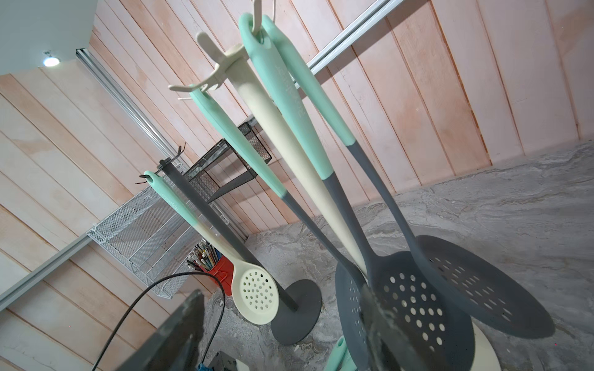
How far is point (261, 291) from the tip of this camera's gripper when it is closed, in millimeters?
329

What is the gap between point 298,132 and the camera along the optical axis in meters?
0.15

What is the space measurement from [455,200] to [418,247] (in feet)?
1.12

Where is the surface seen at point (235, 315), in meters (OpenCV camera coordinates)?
(-0.147, 0.370, 0.621)

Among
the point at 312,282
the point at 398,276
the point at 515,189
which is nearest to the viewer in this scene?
the point at 398,276

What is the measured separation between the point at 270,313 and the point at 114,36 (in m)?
0.96

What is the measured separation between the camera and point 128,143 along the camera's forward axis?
818 millimetres

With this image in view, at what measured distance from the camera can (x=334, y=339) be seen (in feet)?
1.25

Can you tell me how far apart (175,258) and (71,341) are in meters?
0.30

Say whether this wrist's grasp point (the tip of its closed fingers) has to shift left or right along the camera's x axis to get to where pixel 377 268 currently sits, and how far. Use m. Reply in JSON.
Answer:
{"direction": "right", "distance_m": 0.092}

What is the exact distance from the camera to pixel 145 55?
70.8cm

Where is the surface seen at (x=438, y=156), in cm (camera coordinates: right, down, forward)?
(36.9, -5.9, 49.5)

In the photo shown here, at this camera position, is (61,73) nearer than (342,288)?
No

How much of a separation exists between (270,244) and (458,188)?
0.61 metres

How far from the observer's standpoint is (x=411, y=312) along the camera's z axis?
0.21 m

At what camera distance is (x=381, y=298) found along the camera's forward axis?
0.09 meters

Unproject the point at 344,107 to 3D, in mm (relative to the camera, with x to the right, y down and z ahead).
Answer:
(154, -183, 534)

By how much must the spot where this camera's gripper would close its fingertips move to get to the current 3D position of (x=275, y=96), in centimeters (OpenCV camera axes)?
(-0.7, -10.4, 4.3)

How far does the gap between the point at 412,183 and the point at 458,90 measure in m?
0.22

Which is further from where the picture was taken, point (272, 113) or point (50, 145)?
point (50, 145)

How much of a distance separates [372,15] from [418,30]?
0.09 metres

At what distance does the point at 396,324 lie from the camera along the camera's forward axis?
7.2cm

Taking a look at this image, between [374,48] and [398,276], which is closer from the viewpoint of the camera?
[398,276]

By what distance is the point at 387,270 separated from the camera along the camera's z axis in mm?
217

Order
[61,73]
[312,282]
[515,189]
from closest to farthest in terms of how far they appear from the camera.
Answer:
1. [515,189]
2. [312,282]
3. [61,73]

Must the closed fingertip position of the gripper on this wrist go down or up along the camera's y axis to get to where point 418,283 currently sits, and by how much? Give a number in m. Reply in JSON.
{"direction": "down", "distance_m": 0.050}

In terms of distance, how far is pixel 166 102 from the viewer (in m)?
0.79
